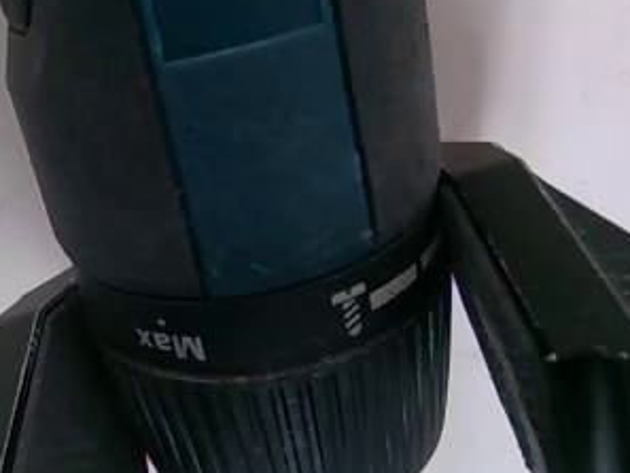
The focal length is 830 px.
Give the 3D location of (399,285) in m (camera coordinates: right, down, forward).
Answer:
(0.008, 0.005, 0.084)

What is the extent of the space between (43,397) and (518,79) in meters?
0.071

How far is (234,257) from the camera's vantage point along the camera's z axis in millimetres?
76

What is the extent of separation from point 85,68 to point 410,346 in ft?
0.144

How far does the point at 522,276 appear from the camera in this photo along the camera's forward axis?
73 millimetres

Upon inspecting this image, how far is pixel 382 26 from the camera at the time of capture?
72 mm

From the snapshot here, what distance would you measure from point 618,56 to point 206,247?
6.4 cm

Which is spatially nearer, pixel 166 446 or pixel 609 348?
pixel 609 348

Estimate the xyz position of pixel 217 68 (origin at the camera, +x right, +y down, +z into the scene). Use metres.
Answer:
(-0.008, -0.014, 0.068)

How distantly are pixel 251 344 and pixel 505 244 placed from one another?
0.98 inches

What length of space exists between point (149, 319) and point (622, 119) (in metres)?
0.070

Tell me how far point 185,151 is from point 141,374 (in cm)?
2.7

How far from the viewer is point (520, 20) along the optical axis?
0.106m

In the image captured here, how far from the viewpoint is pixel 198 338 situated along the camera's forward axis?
0.263 feet

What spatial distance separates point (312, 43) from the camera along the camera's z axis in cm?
6.9

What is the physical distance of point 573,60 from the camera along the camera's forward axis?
0.110 metres

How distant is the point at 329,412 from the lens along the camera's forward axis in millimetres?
87

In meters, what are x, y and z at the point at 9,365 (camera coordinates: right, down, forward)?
(-0.030, 0.013, 0.079)

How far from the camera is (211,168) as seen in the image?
0.072 meters
